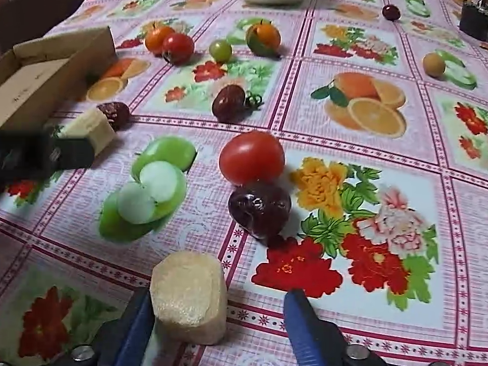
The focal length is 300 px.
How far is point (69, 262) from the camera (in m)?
0.154
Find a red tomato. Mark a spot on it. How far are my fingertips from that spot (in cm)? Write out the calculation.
Where the fingertips would meet: pixel (220, 299), depth ~ 12.9 cm
Red tomato: pixel (252, 156), depth ~ 15.0 cm
Forward = object depth - fingertip depth = 15.0 - 12.9 = 2.1 cm
Right of the fingertips ~ 1.6 cm
Down from the fingertips ~ -6.7 cm
Straight-line distance = sqrt(forward**2 + right**2 + down**2) = sqrt(2.1**2 + 1.6**2 + (-6.7)**2) = 7.2 cm
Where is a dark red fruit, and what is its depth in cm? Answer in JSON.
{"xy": [391, 12], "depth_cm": 30.0}
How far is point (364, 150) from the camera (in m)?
0.177
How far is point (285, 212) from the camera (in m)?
0.138
